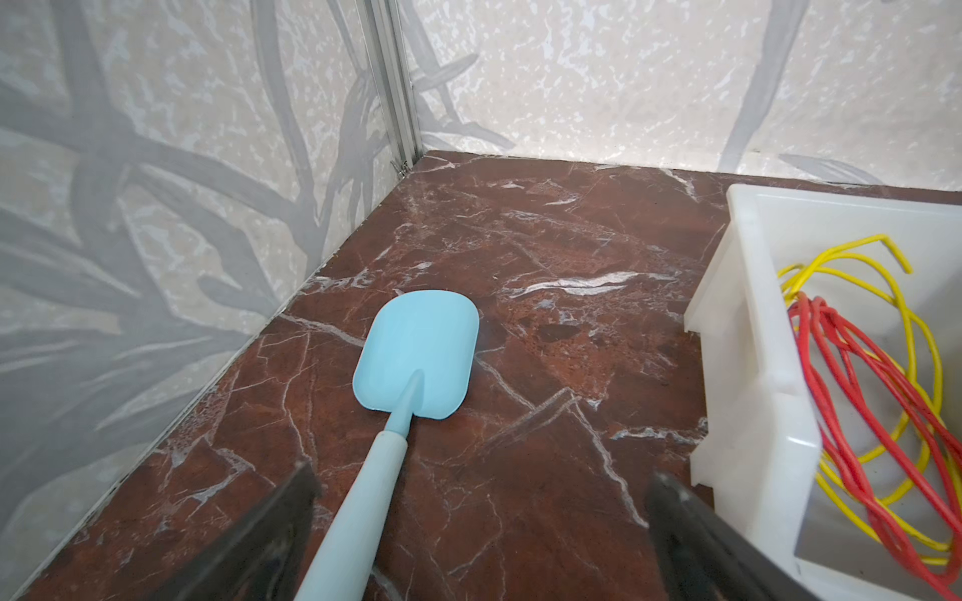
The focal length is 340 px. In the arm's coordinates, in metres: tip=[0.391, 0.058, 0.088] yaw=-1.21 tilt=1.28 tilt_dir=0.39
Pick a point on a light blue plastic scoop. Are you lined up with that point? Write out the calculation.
Light blue plastic scoop: at (412, 372)
Spot straight below the gripper: (491, 562)
Error right in the picture ≈ -0.043 m
Error up in the picture ≈ 0.085 m
Picture right, in the arm's axes = (cos(yaw), sin(yaw)) = (cos(-1.21), sin(-1.21)) = (0.353, -0.936)
Picture up, in the arm's axes = (-sin(yaw), cos(yaw)) = (0.936, 0.353)
Move = error right × picture right + error up × picture up = -0.043 × (0.353, -0.936) + 0.085 × (0.936, 0.353) = (0.064, 0.070) m
Target = tip + move = (0.391, 0.058) + (0.064, 0.070) = (0.455, 0.128) m
Length of the move = √(0.064² + 0.070²) = 0.095 m
Lined up (within 0.02 m)? 0.095 ≥ 0.02, so no
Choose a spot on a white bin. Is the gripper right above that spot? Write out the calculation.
White bin: at (756, 456)
Spot straight below the gripper: (491, 562)
Error right in the picture ≈ 0.096 m
Error up in the picture ≈ 0.016 m
Picture right, in the arm's axes = (cos(yaw), sin(yaw)) = (cos(-1.21), sin(-1.21)) = (0.353, -0.936)
Picture up, in the arm's axes = (-sin(yaw), cos(yaw)) = (0.936, 0.353)
Move = error right × picture right + error up × picture up = 0.096 × (0.353, -0.936) + 0.016 × (0.936, 0.353) = (0.049, -0.084) m
Target = tip + move = (0.391, 0.058) + (0.049, -0.084) = (0.440, -0.026) m
Length of the move = √(0.049² + (-0.084)²) = 0.097 m
Lined up (within 0.02 m)? 0.097 ≥ 0.02, so no
